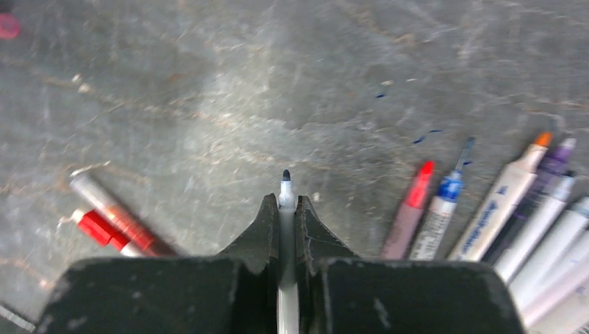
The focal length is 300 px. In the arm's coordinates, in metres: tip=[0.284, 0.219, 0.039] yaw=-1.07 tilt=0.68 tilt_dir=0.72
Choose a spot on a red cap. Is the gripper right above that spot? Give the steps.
Red cap: at (418, 191)
Where the gripper would land: (299, 184)
Error right in the picture ≈ 0.066 m
Error up in the picture ≈ 0.000 m
Picture right, in the arm's axes = (cos(yaw), sin(yaw)) = (cos(-1.07), sin(-1.07)) = (0.480, -0.877)
Picture up, in the arm's axes = (-sin(yaw), cos(yaw)) = (0.877, 0.480)
Move = error right × picture right + error up × picture up = 0.066 × (0.480, -0.877) + 0.000 × (0.877, 0.480) = (0.032, -0.058) m
Target = tip + move = (0.284, 0.219) + (0.032, -0.058) = (0.316, 0.161) m
Distance to move = √(0.032² + (-0.058)²) = 0.066 m
Lined up (within 0.02 m)? 0.066 ≥ 0.02, so no
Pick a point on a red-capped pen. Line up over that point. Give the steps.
Red-capped pen: at (410, 212)
Where the gripper would land: (299, 184)
Error right in the picture ≈ 0.062 m
Error up in the picture ≈ -0.011 m
Picture right, in the arm's axes = (cos(yaw), sin(yaw)) = (cos(-1.07), sin(-1.07)) = (0.480, -0.877)
Picture up, in the arm's axes = (-sin(yaw), cos(yaw)) = (0.877, 0.480)
Move = error right × picture right + error up × picture up = 0.062 × (0.480, -0.877) + (-0.011) × (0.877, 0.480) = (0.020, -0.060) m
Target = tip + move = (0.284, 0.219) + (0.020, -0.060) = (0.304, 0.159) m
Distance to move = √(0.020² + (-0.060)²) = 0.063 m
Lined up already (within 0.02 m)? 0.063 ≥ 0.02, so no
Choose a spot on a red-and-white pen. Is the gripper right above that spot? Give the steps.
Red-and-white pen: at (94, 226)
Where the gripper would land: (299, 184)
Error right in the picture ≈ -0.138 m
Error up in the picture ≈ -0.034 m
Picture right, in the arm's axes = (cos(yaw), sin(yaw)) = (cos(-1.07), sin(-1.07)) = (0.480, -0.877)
Picture up, in the arm's axes = (-sin(yaw), cos(yaw)) = (0.877, 0.480)
Move = error right × picture right + error up × picture up = -0.138 × (0.480, -0.877) + (-0.034) × (0.877, 0.480) = (-0.096, 0.105) m
Target = tip + move = (0.284, 0.219) + (-0.096, 0.105) = (0.188, 0.324) m
Distance to move = √((-0.096)² + 0.105²) = 0.142 m
Lined up (within 0.02 m)? 0.142 ≥ 0.02, so no
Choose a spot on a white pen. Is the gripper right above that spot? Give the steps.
White pen: at (571, 224)
Where the gripper would land: (299, 184)
Error right in the picture ≈ 0.142 m
Error up in the picture ≈ -0.013 m
Picture right, in the arm's axes = (cos(yaw), sin(yaw)) = (cos(-1.07), sin(-1.07)) = (0.480, -0.877)
Picture up, in the arm's axes = (-sin(yaw), cos(yaw)) = (0.877, 0.480)
Move = error right × picture right + error up × picture up = 0.142 × (0.480, -0.877) + (-0.013) × (0.877, 0.480) = (0.057, -0.131) m
Target = tip + move = (0.284, 0.219) + (0.057, -0.131) = (0.341, 0.088) m
Distance to move = √(0.057² + (-0.131)²) = 0.143 m
Lined up (within 0.02 m)? 0.143 ≥ 0.02, so no
